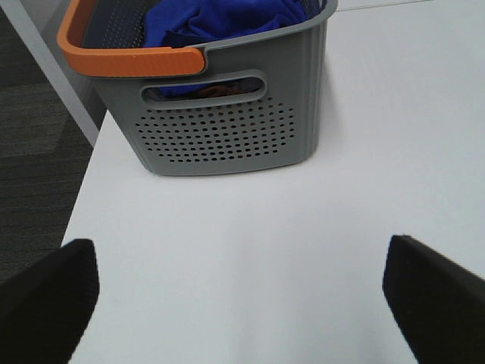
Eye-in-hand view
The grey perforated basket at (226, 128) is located twenty-nine centimetres from the end effector's fingertips.
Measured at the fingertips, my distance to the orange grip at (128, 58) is twenty-five centimetres.
